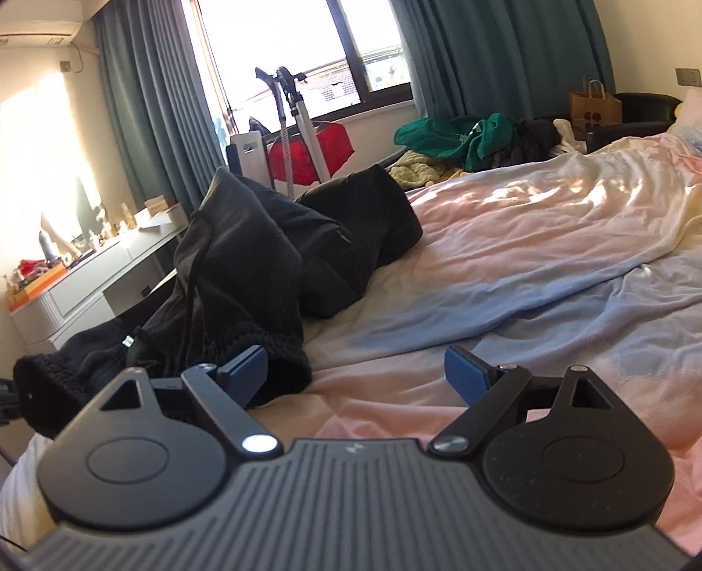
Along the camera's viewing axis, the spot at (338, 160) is 140.9cm out.
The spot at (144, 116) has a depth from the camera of 162.6cm.
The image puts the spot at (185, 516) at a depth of 3.4cm.
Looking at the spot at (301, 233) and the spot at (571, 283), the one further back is the spot at (301, 233).
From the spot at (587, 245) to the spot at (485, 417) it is 39.5cm.
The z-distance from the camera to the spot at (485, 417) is 6.6cm.
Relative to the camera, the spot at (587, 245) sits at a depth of 34.7cm.
